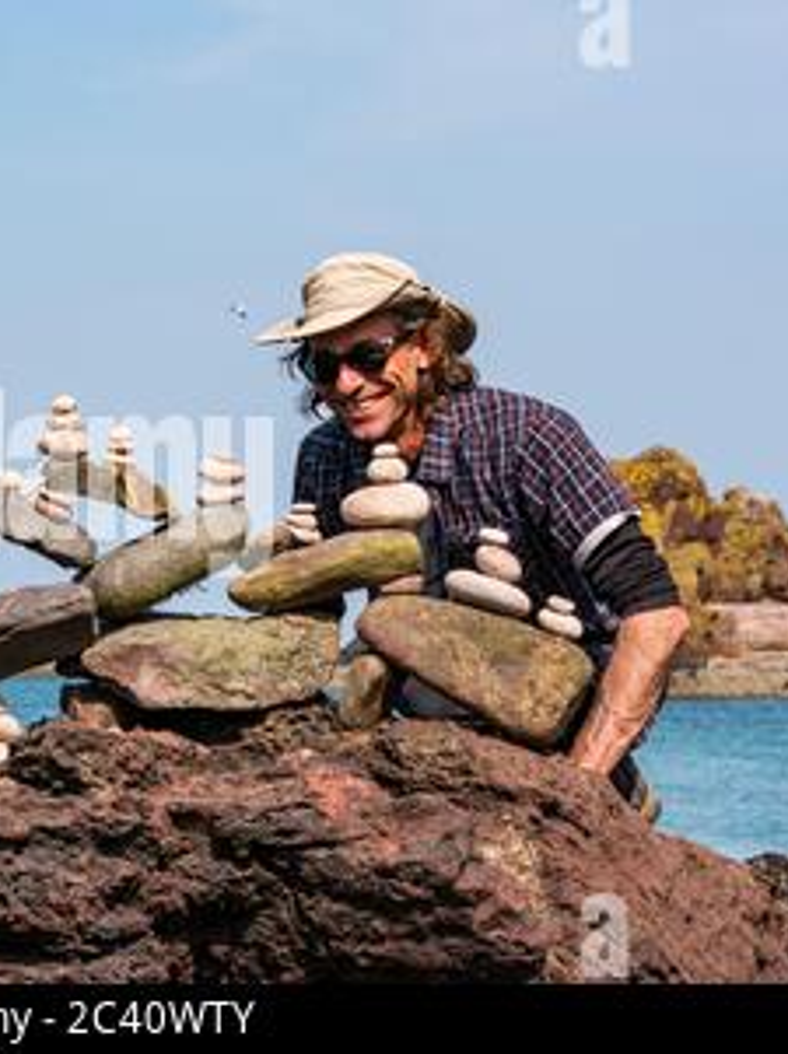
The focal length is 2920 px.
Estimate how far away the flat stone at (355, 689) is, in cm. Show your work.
Edges: (361, 650), (361, 729)
Actual size ≈ 23.3 cm
Size in the image = 729 - 650 = 79 px
Depth = focal length × actual size / size in the image = 2920 × 23.3 / 79 = 861.2 cm
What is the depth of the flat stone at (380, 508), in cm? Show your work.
Edges: (340, 507), (431, 503)
Actual size ≈ 27.6 cm
Size in the image = √((431 - 340)² + (507 - 503)²) = 91 px
Depth = focal length × actual size / size in the image = 2920 × 27.6 / 91 = 885.6 cm
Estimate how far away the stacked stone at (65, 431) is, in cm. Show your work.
Edges: (62, 394), (62, 460)
Actual size ≈ 20.3 cm
Size in the image = 460 - 394 = 66 px
Depth = focal length × actual size / size in the image = 2920 × 20.3 / 66 = 898.1 cm
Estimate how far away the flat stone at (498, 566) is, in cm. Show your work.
Edges: (474, 555), (522, 571)
Actual size ≈ 15.4 cm
Size in the image = √((522 - 474)² + (571 - 555)²) = 51 px
Depth = focal length × actual size / size in the image = 2920 × 15.4 / 51 = 881.7 cm
